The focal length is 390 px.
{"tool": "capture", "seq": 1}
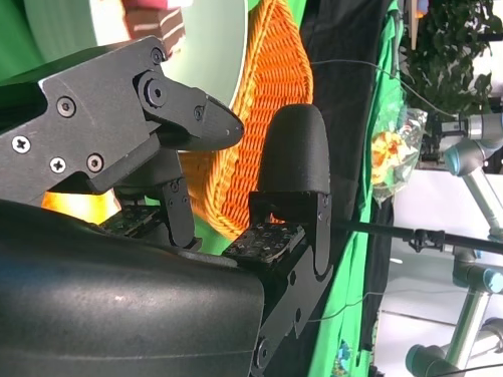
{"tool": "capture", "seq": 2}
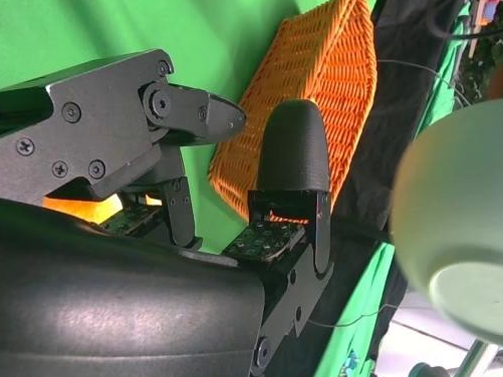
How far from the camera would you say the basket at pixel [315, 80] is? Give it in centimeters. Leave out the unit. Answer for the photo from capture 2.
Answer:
34.8
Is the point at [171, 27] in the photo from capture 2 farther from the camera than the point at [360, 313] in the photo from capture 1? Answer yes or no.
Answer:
no
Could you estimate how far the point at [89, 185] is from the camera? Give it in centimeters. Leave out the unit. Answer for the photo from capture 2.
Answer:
10.1
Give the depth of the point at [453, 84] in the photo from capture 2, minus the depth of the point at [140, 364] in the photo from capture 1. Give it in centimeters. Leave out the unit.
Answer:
102.3
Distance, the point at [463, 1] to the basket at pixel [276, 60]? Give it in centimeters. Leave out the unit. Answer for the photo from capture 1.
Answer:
431.6
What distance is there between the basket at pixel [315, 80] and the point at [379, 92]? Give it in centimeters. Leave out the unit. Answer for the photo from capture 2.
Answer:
72.9
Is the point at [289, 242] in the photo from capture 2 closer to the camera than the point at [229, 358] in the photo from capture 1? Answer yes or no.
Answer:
no
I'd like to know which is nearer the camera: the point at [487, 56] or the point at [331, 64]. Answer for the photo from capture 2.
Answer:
point at [331, 64]
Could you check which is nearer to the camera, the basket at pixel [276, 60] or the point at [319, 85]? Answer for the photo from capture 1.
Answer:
basket at pixel [276, 60]
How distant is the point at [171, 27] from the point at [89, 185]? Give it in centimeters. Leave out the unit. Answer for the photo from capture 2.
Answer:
23.8
